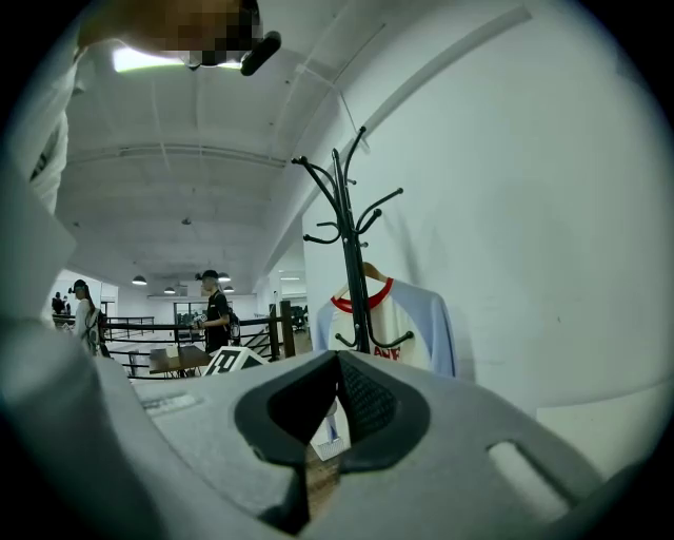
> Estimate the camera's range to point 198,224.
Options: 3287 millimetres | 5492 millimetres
3287 millimetres
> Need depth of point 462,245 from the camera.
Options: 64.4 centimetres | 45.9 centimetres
45.9 centimetres
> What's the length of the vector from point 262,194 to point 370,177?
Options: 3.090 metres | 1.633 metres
3.090 metres
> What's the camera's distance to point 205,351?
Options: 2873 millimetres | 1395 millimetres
1395 millimetres
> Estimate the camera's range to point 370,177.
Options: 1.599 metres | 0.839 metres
0.839 metres
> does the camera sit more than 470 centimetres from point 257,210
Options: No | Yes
No
